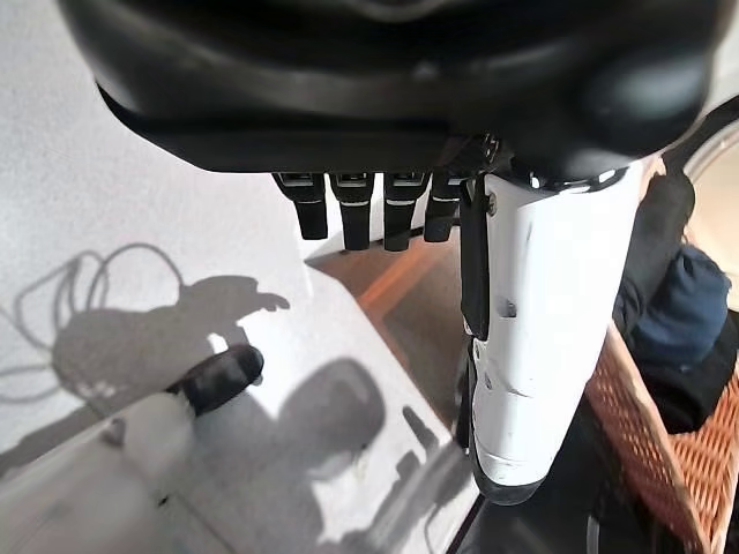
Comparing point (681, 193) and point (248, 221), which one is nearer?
point (681, 193)

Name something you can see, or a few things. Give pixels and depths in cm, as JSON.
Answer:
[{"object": "blue garment", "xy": [680, 319], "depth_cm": 35.6}]

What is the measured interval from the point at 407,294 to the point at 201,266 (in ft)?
1.121

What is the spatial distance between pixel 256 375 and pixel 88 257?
0.868ft

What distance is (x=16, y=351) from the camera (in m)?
0.433

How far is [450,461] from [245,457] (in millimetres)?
345

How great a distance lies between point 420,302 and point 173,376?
40.7cm

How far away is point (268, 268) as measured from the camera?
58.2 centimetres

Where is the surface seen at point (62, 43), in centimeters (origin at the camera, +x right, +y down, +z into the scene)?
(-44.3, -31.9, 51.5)

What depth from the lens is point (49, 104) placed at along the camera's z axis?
1.619 ft

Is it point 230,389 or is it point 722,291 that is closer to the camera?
point 722,291

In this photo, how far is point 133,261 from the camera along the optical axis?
0.502 metres

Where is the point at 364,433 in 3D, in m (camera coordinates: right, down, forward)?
(-0.026, 0.256, 0.591)

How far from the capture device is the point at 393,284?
67.4 cm

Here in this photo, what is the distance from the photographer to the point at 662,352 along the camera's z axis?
37.2 cm

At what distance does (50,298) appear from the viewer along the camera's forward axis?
1.494ft

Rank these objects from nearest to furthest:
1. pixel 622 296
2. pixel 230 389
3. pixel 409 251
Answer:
pixel 622 296 < pixel 230 389 < pixel 409 251

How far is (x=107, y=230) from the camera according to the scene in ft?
1.626
